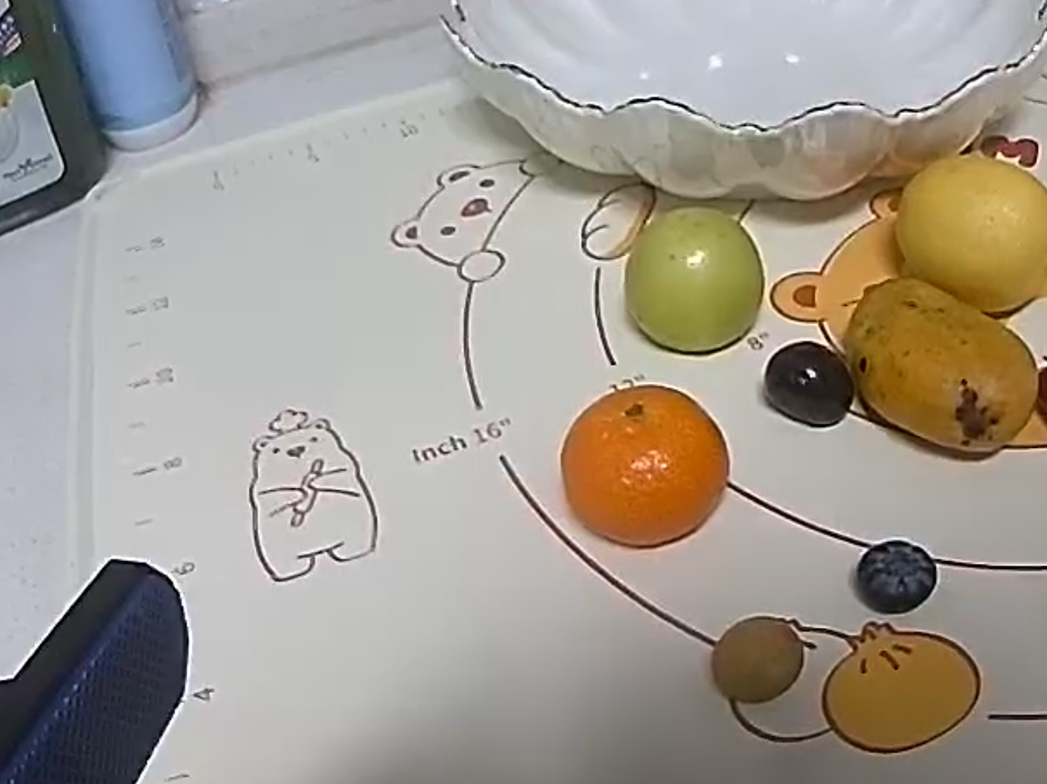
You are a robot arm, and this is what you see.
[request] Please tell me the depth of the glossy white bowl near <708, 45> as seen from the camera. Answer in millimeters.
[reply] 556mm
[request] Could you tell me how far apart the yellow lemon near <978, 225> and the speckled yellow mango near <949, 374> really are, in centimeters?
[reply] 6.9cm
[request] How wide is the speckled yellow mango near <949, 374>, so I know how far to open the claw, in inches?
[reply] 1.7in
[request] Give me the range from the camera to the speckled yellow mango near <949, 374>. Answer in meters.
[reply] 0.303m
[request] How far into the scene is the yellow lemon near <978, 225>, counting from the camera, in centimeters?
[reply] 34.9cm
